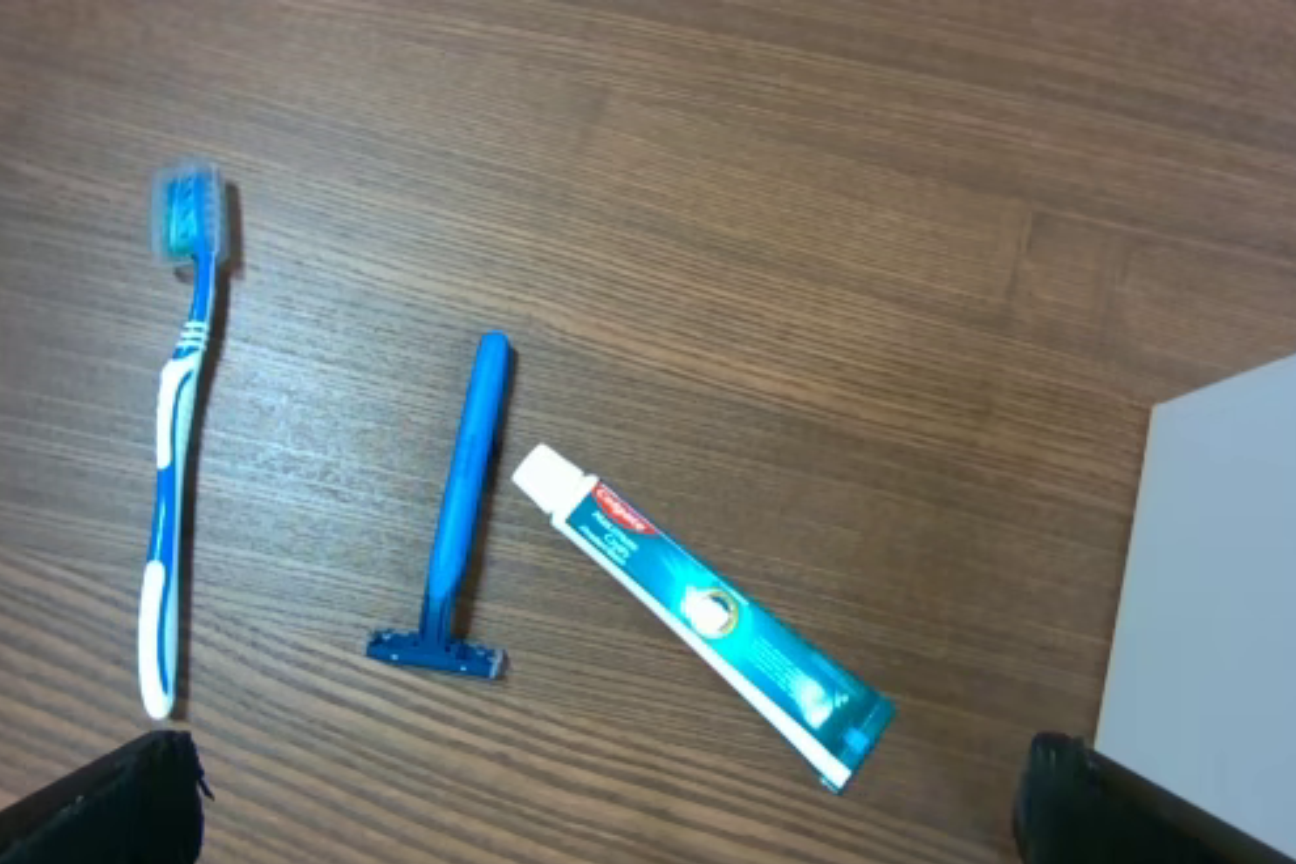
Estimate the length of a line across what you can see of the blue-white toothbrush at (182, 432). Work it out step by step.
Actual size ≈ 18.3 cm
Endpoints: (174, 703), (191, 164)
Apparent size = √((191 - 174)² + (703 - 164)²) = 539 px
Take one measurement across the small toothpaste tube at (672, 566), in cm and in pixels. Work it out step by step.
Actual size ≈ 14.2 cm
Endpoints: (545, 445), (867, 752)
Apparent size = √((867 - 545)² + (752 - 445)²) = 445 px
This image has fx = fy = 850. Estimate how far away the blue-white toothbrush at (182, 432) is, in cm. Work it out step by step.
Distance from the camera = focal length × actual size / apparent size = 850 × 18.3 / 539 = 28.9 cm
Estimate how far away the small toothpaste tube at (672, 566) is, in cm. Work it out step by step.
Distance from the camera = focal length × actual size / apparent size = 850 × 14.2 / 445 = 27.1 cm
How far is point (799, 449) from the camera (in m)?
0.292
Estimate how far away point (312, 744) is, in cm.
27.2
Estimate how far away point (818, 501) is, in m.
0.289
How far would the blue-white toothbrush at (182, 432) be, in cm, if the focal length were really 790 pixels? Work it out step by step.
Distance from the camera = focal length × actual size / apparent size = 790 × 18.3 / 539 = 26.8 cm
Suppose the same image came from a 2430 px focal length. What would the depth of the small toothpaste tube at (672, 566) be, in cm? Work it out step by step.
Distance from the camera = focal length × actual size / apparent size = 2430 × 14.2 / 445 = 77.5 cm
